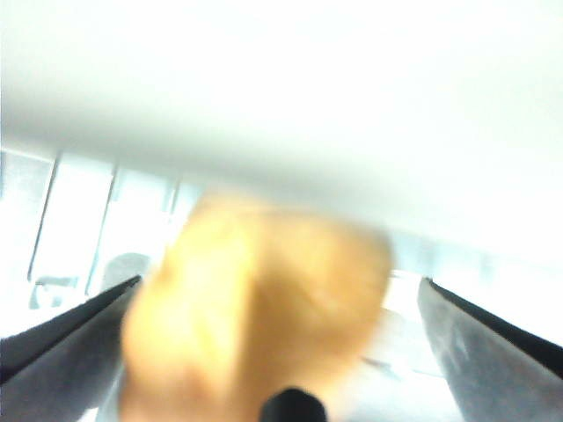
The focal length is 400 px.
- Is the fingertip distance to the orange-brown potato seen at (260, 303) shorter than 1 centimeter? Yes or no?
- no
